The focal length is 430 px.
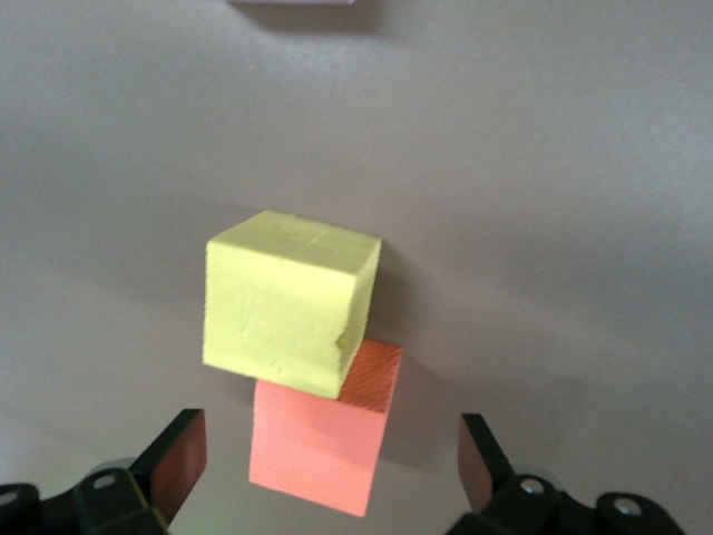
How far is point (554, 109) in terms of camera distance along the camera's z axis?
0.599 feet

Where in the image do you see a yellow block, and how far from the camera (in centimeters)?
[287,303], 17.3 centimeters

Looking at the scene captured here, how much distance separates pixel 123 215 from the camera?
0.245 m

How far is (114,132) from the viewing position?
0.753 ft

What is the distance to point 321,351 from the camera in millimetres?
177

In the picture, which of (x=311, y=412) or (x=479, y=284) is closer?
(x=311, y=412)

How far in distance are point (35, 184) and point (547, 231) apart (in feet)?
0.932

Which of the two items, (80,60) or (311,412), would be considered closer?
(311,412)

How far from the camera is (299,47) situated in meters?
0.196

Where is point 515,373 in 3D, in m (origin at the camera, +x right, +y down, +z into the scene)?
(0.081, 0.053, 0.226)

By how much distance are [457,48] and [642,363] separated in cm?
17.3

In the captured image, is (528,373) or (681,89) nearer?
(681,89)

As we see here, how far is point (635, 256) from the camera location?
0.639ft

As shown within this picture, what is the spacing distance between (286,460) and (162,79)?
19.7cm

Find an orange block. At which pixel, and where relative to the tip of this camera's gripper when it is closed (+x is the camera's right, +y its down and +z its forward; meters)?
[323,430], offset (-0.006, 0.009, 0.029)

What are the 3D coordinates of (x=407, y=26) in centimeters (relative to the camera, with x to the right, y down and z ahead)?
(2.0, -10.6, 18.4)

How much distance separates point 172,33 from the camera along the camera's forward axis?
206 millimetres

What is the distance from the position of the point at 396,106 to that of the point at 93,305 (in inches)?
8.76

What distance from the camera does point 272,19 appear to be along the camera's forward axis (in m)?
0.195
